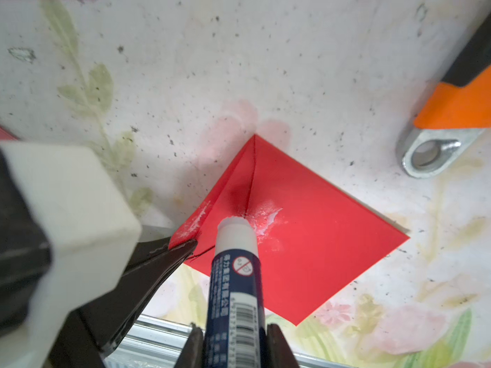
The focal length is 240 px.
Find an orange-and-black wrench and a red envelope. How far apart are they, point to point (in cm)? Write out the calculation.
Orange-and-black wrench: at (485, 85), depth ≈ 9.1 cm
Red envelope: at (324, 238), depth ≈ 15.4 cm
Gap across the image ≈ 7.4 cm
Depth gap = 15.4 − 9.1 = 6.3 cm
Distance = √(gap across the image² + depth gap²) = √(7.4² + 6.3²) = 9.7 cm
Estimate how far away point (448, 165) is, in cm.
12.1
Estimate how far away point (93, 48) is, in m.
0.119
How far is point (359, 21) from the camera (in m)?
0.098
